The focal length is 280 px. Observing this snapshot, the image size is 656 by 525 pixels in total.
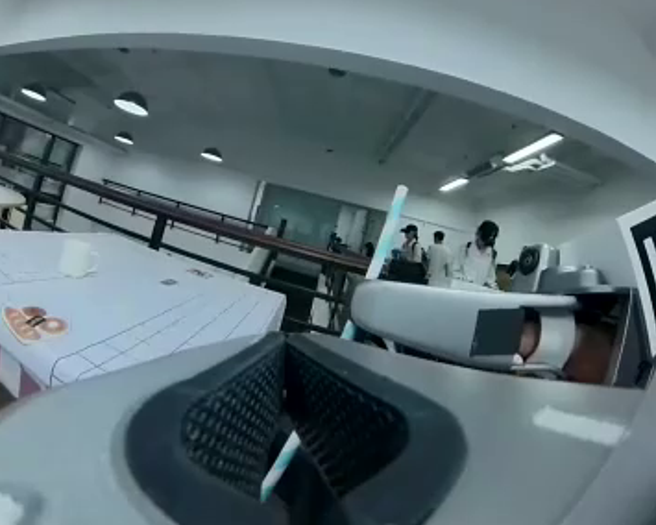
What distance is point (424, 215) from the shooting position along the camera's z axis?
220.50 inches

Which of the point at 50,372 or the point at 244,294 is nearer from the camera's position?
the point at 50,372

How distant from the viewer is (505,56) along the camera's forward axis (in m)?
1.354

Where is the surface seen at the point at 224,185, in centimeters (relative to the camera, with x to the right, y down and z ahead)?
(-210.6, -153.7, 528.2)

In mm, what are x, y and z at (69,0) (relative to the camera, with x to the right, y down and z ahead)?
(-2380, -2366, 1176)

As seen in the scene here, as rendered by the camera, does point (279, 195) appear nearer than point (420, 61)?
No

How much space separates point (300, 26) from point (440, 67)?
882 mm

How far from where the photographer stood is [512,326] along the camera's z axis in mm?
123

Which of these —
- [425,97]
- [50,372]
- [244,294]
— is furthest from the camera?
[425,97]

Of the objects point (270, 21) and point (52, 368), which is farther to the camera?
point (270, 21)

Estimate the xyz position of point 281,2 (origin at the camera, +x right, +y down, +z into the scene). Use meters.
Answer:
(-0.236, -1.640, 1.286)

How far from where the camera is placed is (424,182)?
216.80 inches

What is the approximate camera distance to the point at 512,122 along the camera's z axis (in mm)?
3565

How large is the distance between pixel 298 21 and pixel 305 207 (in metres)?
4.441

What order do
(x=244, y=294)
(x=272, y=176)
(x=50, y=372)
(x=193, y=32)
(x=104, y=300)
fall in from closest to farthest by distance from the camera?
(x=50, y=372)
(x=104, y=300)
(x=244, y=294)
(x=193, y=32)
(x=272, y=176)

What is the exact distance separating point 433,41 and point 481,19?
464mm

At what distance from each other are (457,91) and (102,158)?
720.3cm

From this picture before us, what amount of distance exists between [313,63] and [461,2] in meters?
1.126

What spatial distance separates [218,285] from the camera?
109.5 centimetres

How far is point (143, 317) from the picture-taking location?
23.55 inches

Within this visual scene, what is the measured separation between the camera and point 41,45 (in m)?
1.276

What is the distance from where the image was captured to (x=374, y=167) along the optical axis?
544.4 centimetres

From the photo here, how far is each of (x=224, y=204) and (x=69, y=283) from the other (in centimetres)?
511.6
